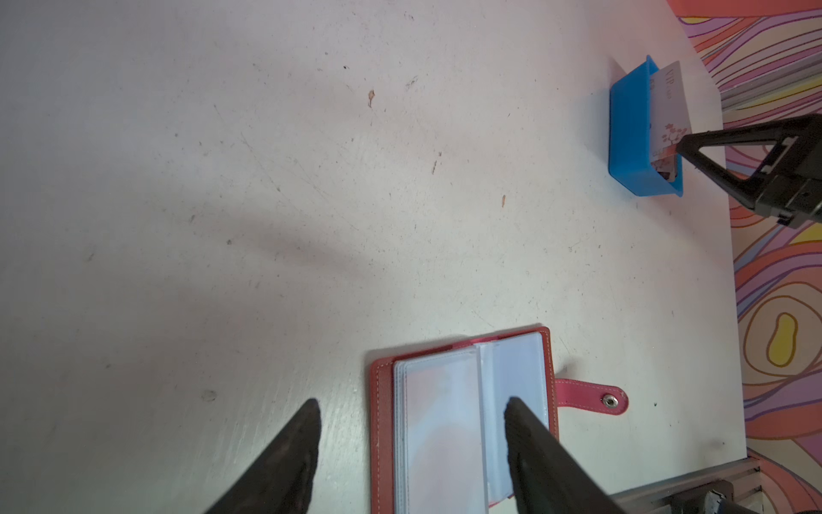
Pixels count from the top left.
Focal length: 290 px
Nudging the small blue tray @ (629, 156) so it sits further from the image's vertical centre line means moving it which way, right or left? right
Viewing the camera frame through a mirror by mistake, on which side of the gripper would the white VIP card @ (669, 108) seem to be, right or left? left
